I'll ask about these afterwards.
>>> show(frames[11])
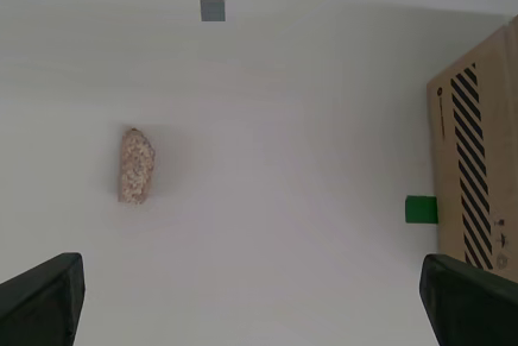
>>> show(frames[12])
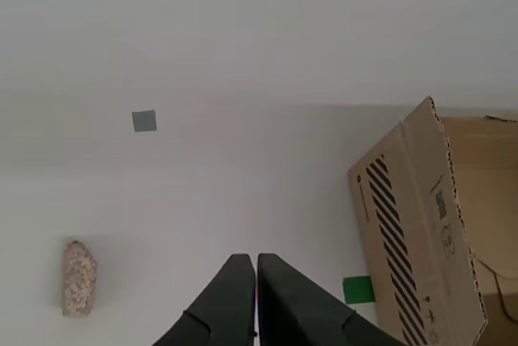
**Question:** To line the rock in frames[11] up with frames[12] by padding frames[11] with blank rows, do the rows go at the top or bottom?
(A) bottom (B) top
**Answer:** B

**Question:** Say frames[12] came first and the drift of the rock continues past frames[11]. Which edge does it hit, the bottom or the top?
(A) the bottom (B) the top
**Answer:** B

